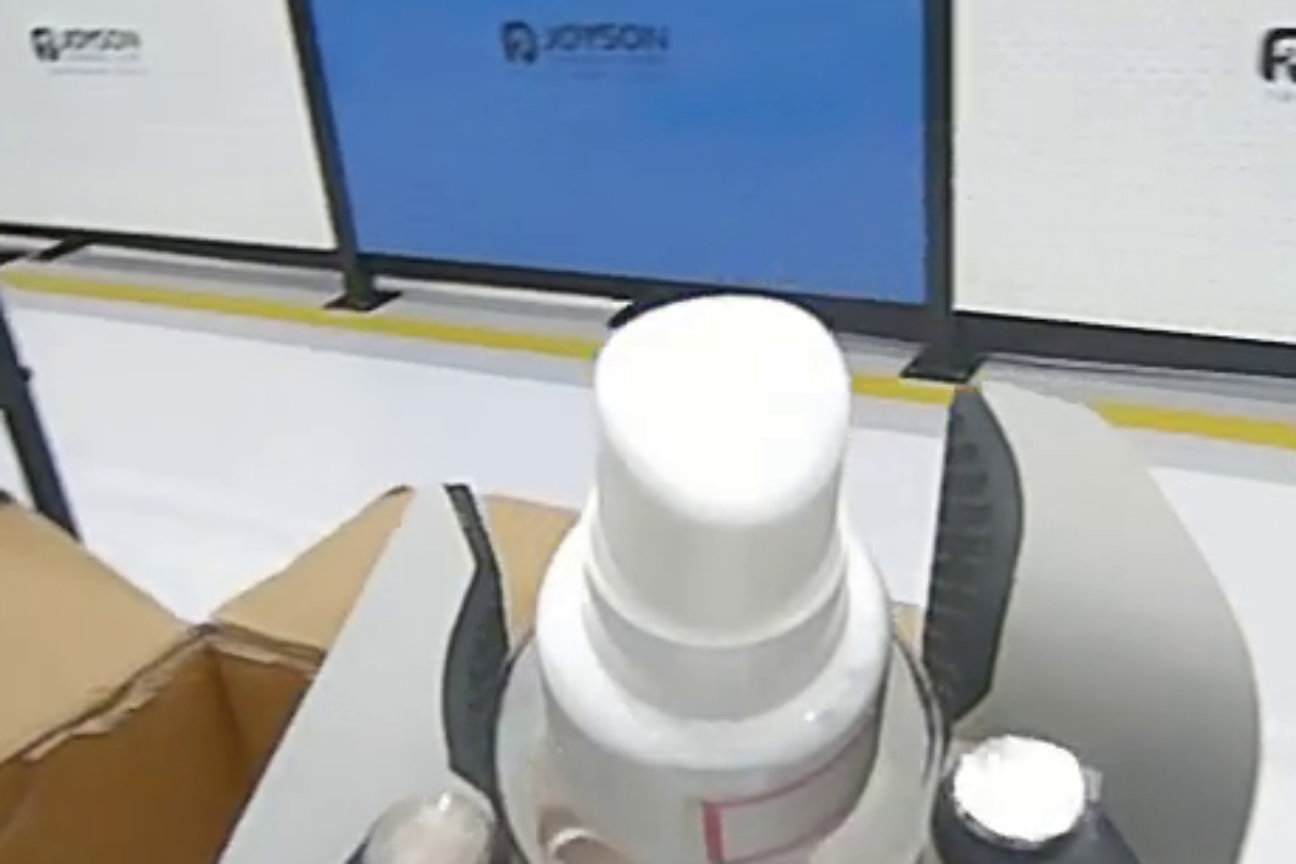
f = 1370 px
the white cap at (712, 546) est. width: 16 mm.
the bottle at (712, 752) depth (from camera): 94 mm.
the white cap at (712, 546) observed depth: 85 mm.
